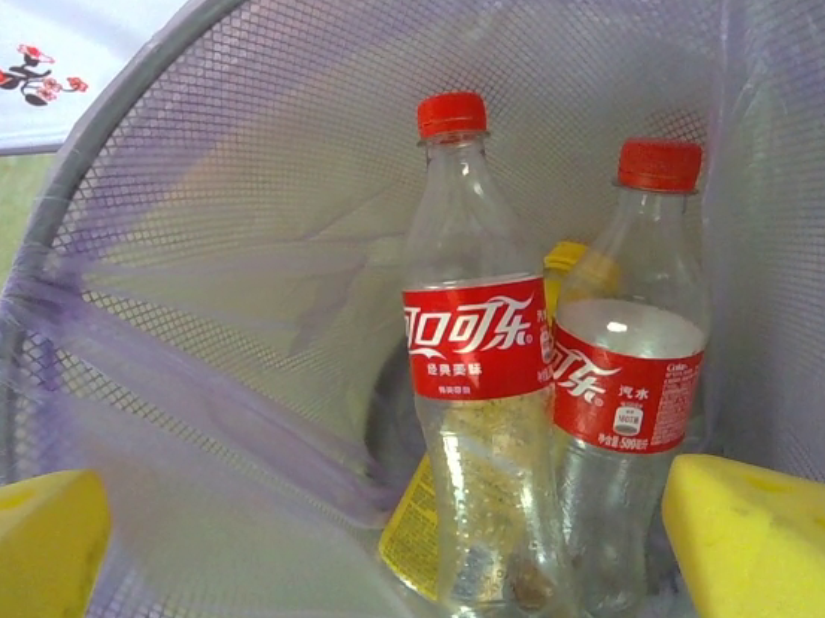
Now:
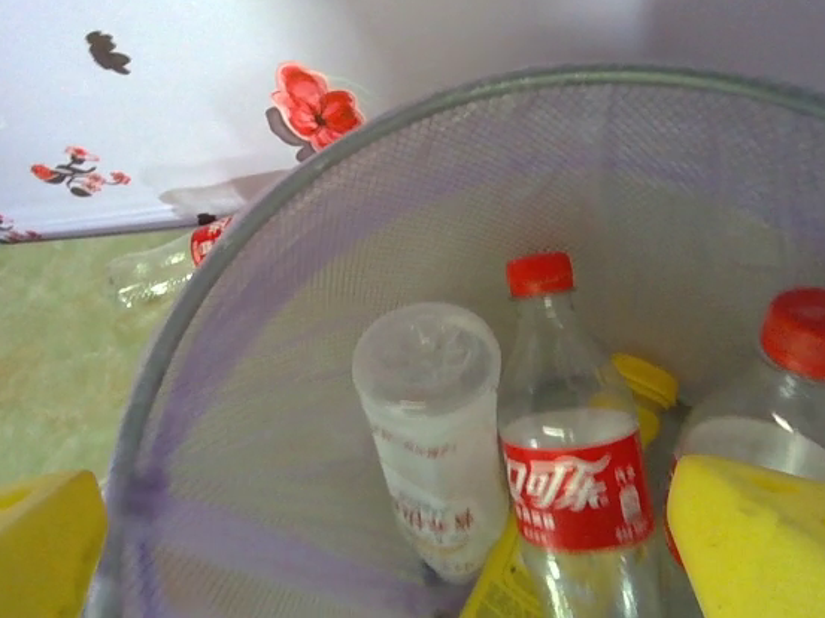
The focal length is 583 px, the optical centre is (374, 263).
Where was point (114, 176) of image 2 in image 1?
[70, 82]
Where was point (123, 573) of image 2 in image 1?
[20, 362]
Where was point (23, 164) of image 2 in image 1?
out of view
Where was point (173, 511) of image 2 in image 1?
[84, 319]
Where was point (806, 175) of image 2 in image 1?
out of view
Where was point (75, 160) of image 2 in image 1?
[29, 61]
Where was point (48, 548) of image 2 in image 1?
on the gripper
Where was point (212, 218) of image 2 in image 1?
hidden
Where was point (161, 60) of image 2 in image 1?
out of view
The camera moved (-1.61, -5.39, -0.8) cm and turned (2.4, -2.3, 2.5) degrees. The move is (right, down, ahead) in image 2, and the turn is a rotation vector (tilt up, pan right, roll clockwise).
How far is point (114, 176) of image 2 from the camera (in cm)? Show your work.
In image 1: (70, 82)
Lens distortion: small
With the camera's turn undone = (70, 82) rotated by (-2.4, 2.3, -2.5) degrees = (96, 124)
Parallax in y = 124 - 176 = -52 px
Pixels from centre = 124 - 263 = -139 px
Depth = (focal length * move down - pixels from centre * move ahead) / parallax = (583 * (-5.39) - (-139) * (-0.8)) / (-52) = (-3142.37 - 111.2) / (-52) = -3253.57 / (-52) = 62.6 cm
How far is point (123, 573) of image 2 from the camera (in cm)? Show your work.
In image 1: (20, 362)
Lens distortion: small
With the camera's turn undone = (20, 362) rotated by (-2.4, 2.3, -2.5) degrees = (54, 399)
Parallax in y = 399 - 573 = -174 px
Pixels from centre = 399 - 263 = 136 px
Depth = (focal length * move down - pixels from centre * move ahead) / parallax = (583 * (-5.39) - 136 * (-0.8)) / (-174) = (-3142.37 - (-108.8)) / (-174) = -3033.57 / (-174) = 17.4 cm
